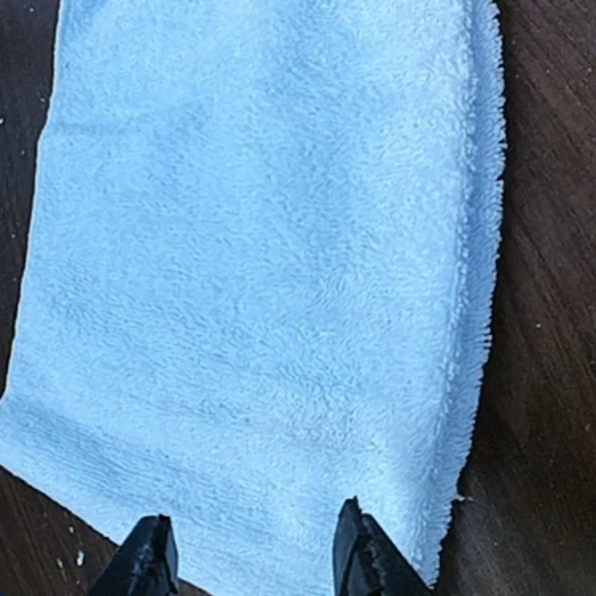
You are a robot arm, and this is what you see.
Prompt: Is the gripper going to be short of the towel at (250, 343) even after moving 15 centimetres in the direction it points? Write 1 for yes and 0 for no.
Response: 0

